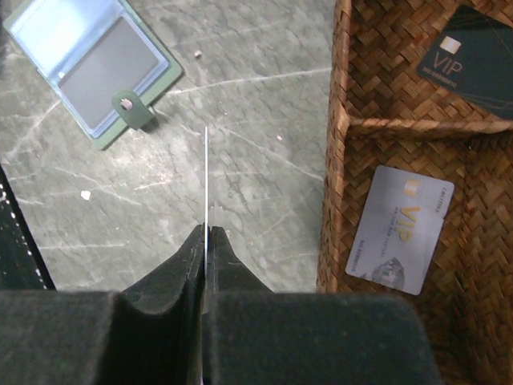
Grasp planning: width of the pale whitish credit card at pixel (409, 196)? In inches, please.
2.1

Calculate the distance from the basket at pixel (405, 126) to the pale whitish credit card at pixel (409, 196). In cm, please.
9.0

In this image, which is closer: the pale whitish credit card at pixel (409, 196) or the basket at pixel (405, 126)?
basket

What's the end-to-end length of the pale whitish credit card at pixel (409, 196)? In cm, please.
8.5

